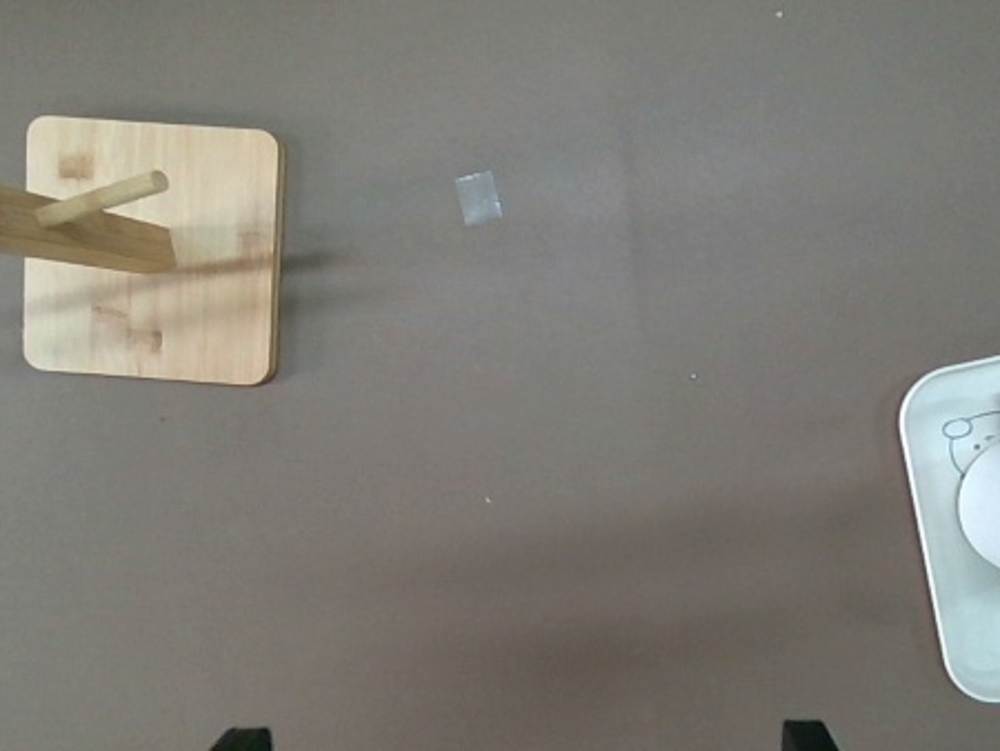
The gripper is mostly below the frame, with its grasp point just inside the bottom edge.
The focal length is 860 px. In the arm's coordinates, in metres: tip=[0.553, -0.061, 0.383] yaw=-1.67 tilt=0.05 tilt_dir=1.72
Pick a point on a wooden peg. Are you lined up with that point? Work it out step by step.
Wooden peg: pixel (147, 185)
Spot straight below the gripper: (598, 455)
Offset right in the image ≈ -0.197 m
Offset up in the image ≈ 0.148 m
Image right, in the arm's axes = (cos(yaw), sin(yaw)) = (cos(-1.67), sin(-1.67)) = (-0.099, -0.995)
Image up, in the arm's axes = (-sin(yaw), cos(yaw)) = (0.995, -0.099)
Move = offset right × image right + offset up × image up = -0.197 × (-0.099, -0.995) + 0.148 × (0.995, -0.099) = (0.167, 0.181) m
New position = tip + move = (0.553, -0.061) + (0.167, 0.181) = (0.720, 0.120) m
Distance to move = √(0.167² + 0.181²) = 0.246 m
Lined up (within 0.02 m)? 0.246 ≥ 0.02, so no
